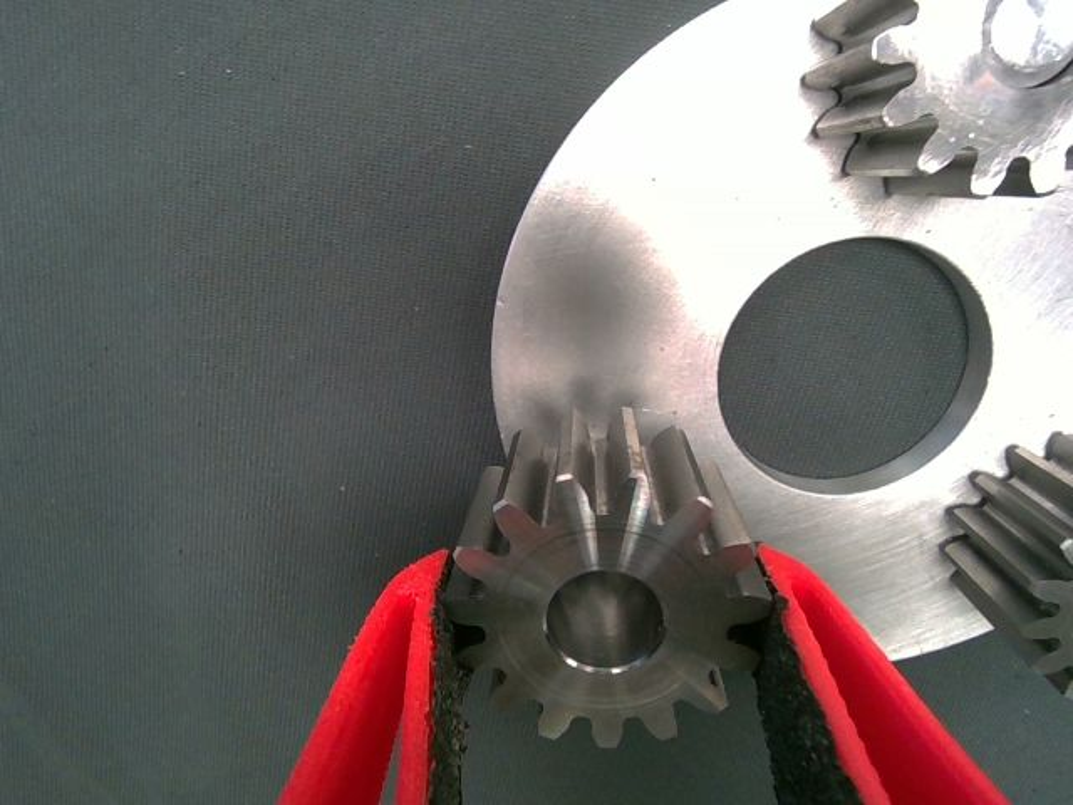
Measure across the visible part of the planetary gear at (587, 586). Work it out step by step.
Real span: about 4.1 cm
Opposite edges: (457, 632), (746, 532)
Apparent span = sqrt((746 - 457)^2 + (632 - 532)^2) = 306 px
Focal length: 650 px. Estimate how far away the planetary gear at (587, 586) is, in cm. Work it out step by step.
Depth = focal length * real span / apparent span = 650 * 4.1 / 306 = 8.7 cm
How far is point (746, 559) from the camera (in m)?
0.080
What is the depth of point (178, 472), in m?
0.139
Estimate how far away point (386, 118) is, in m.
0.113
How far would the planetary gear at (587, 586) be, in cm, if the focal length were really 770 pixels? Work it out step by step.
Depth = focal length * real span / apparent span = 770 * 4.1 / 306 = 10.3 cm
